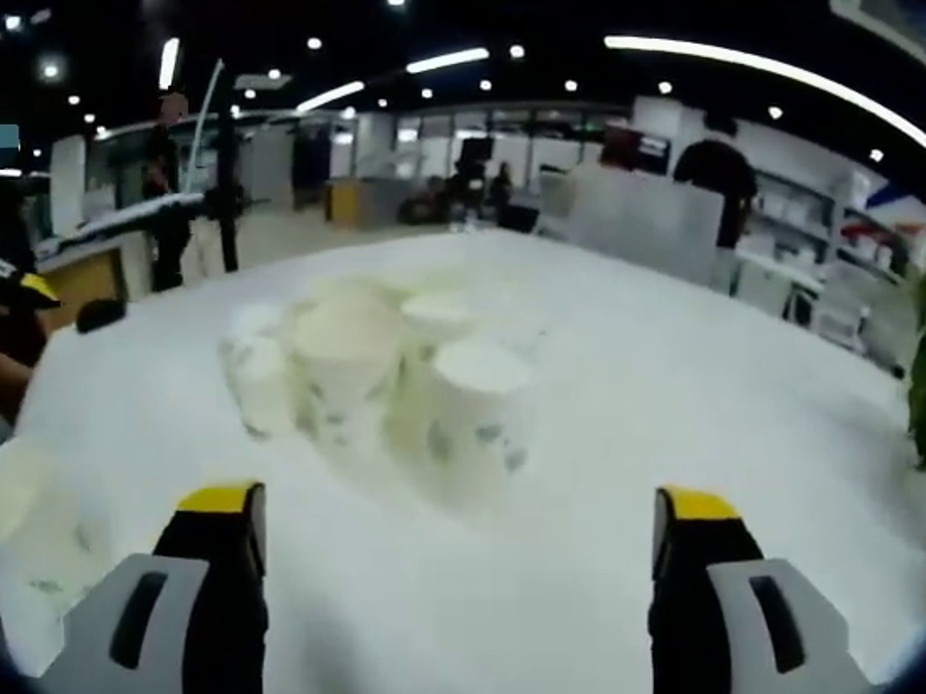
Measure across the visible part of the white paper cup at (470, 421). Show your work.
Actual span ≈ 5.2 cm
Endpoints: (427, 417), (530, 428)
Span in pixels = sqrt((530 - 427)^2 + (428 - 417)^2) = 104 px
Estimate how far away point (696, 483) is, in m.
0.20
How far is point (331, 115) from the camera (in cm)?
477.7
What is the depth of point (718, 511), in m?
0.07
